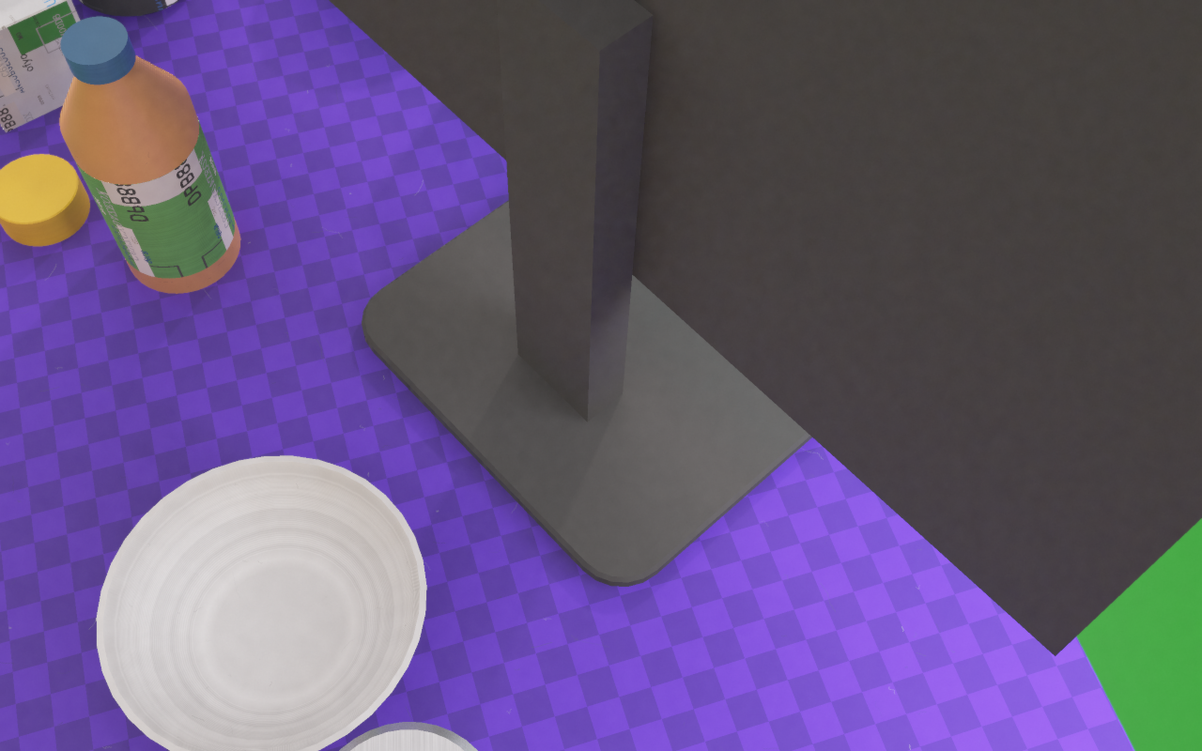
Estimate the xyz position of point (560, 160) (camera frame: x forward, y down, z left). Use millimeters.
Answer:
(514, -85, 16)

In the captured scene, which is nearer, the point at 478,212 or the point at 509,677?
the point at 509,677

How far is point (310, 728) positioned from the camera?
23.06 inches

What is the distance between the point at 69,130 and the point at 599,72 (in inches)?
12.07

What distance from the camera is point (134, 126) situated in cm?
61.5

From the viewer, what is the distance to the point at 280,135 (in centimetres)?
77.6

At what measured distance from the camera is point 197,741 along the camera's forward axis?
1.874 feet

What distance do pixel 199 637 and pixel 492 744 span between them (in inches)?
5.87

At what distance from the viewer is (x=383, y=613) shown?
0.62 metres

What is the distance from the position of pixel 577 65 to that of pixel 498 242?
10.95 inches

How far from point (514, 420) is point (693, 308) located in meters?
0.15

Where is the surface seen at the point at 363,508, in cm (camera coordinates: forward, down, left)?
(62.7, 6.4, 11.4)

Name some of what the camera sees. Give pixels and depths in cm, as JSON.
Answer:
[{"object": "bowl", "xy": [261, 608], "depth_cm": 62.6}, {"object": "cylinder", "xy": [41, 200], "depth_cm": 72.1}]

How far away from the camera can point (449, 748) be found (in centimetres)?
49.1

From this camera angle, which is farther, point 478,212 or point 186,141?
point 478,212

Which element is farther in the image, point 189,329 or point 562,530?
point 189,329

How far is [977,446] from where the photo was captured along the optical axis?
45.9 centimetres

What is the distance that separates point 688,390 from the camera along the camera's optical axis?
2.247 feet
